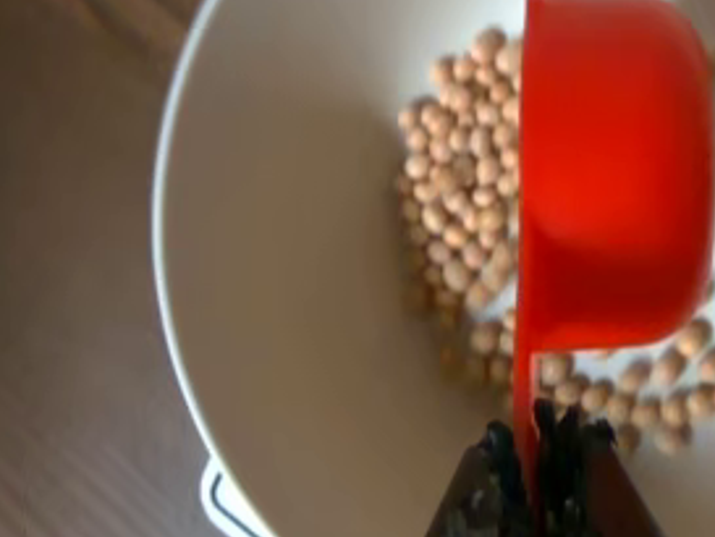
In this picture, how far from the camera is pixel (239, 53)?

0.180 metres

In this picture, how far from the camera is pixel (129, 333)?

0.315 metres

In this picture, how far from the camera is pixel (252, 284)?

0.193 metres

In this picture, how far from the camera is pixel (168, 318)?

0.178 metres

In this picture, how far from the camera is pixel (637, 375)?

0.195 metres

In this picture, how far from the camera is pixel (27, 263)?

0.335 metres

